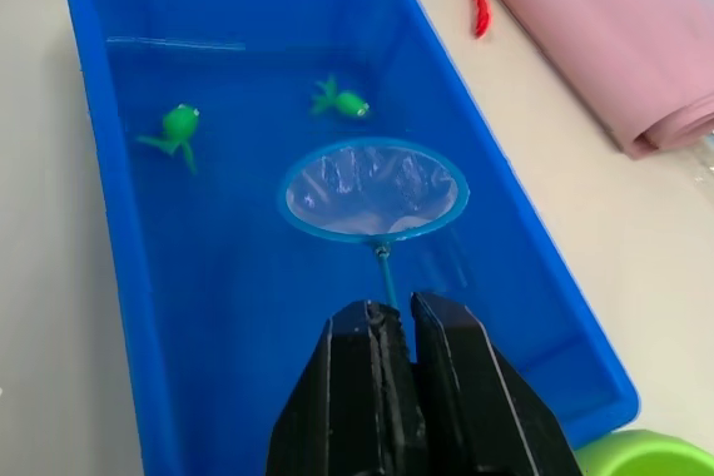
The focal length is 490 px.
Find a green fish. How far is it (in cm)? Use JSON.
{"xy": [181, 122], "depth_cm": 25.7}
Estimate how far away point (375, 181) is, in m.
0.217
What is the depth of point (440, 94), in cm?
28.0
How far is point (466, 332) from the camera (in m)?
0.073
